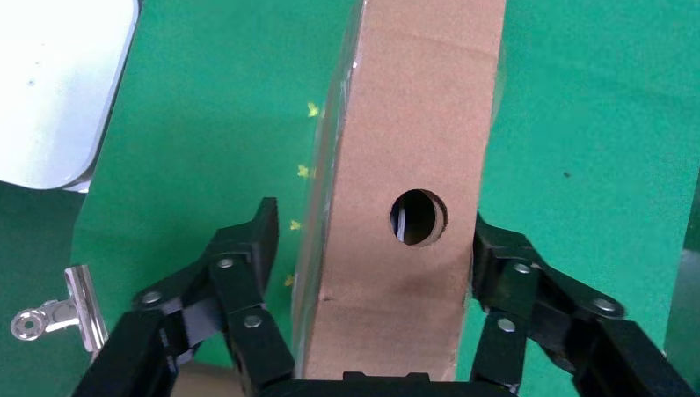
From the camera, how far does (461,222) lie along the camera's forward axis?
131 millimetres

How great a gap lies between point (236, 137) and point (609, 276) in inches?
15.73

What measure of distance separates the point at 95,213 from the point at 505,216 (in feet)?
1.281

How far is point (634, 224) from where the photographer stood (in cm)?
39.9

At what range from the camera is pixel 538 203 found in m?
0.394

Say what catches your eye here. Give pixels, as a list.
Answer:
- clip (56, 314)

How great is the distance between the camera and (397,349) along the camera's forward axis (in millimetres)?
125

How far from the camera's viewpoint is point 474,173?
0.434 feet

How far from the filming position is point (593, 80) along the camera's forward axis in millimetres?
401

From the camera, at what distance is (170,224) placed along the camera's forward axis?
34.6 centimetres

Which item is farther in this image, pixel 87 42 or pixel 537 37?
pixel 87 42

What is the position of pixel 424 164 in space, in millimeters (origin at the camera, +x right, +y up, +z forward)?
(25, 11, 129)

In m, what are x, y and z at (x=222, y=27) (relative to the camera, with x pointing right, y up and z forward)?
(-0.118, 0.159, 0.354)

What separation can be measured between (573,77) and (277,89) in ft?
0.999

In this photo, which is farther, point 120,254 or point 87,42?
point 87,42

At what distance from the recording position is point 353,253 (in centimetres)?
12.4

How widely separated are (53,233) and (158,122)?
0.957m

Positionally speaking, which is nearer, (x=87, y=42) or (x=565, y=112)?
(x=565, y=112)
